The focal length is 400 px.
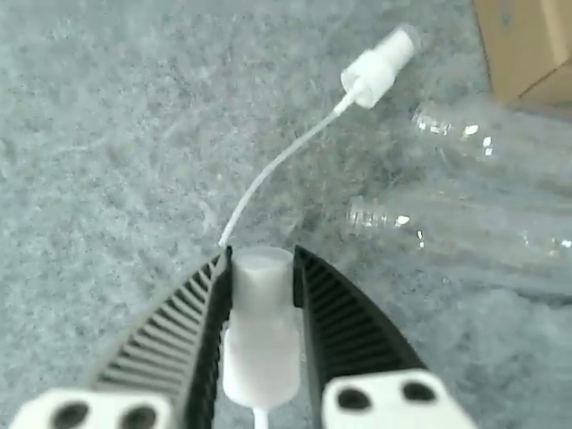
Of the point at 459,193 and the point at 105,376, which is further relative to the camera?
the point at 459,193

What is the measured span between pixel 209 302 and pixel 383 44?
16.0 cm

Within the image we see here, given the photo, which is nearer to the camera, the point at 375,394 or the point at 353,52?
the point at 375,394

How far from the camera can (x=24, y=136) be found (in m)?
0.22

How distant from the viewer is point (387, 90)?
20.3cm

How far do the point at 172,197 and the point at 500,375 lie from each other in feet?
0.60

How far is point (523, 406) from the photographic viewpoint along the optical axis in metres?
0.19

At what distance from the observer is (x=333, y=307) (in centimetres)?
10.2

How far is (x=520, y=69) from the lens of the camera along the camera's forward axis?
0.19 metres

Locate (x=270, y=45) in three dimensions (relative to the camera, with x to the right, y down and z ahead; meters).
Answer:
(-0.007, -0.089, 0.208)

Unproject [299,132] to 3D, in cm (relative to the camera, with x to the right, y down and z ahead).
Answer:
(0.8, -4.3, 20.5)

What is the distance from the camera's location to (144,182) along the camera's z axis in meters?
0.21

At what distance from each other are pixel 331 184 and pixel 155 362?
0.448ft

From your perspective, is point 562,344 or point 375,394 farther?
point 562,344

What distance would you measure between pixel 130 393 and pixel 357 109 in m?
0.17

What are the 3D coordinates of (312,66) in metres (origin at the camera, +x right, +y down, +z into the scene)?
(0.014, -0.077, 0.206)

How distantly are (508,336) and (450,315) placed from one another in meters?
0.03

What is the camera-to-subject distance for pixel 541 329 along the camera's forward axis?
194 millimetres

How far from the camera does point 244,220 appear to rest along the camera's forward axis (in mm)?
204

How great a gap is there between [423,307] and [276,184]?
93 mm

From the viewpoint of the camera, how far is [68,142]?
0.21 metres
